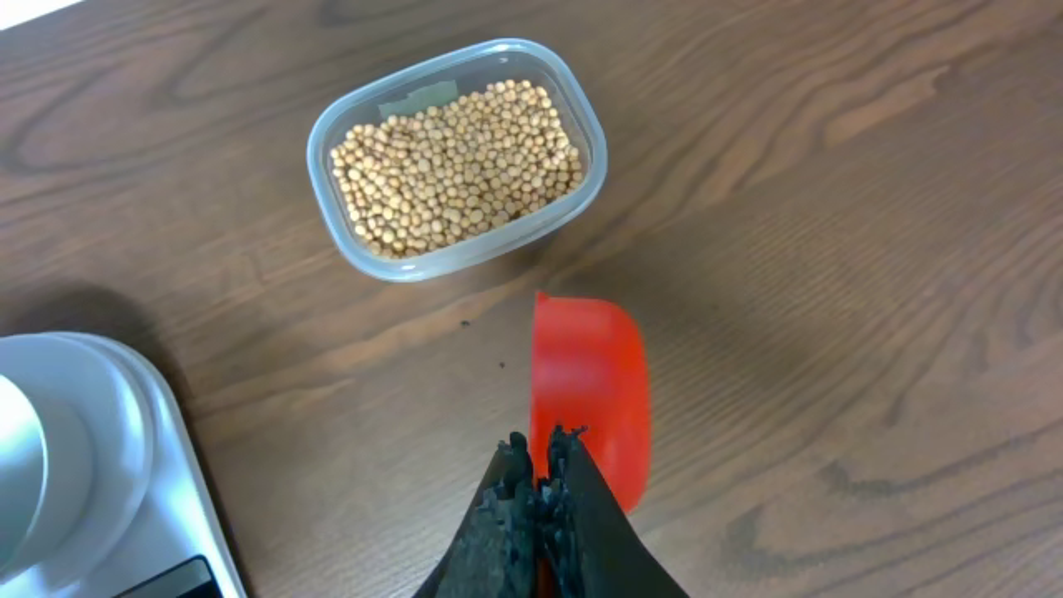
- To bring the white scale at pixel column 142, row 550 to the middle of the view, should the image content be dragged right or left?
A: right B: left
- A
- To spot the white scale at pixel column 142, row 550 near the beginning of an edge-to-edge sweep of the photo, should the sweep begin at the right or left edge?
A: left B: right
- A
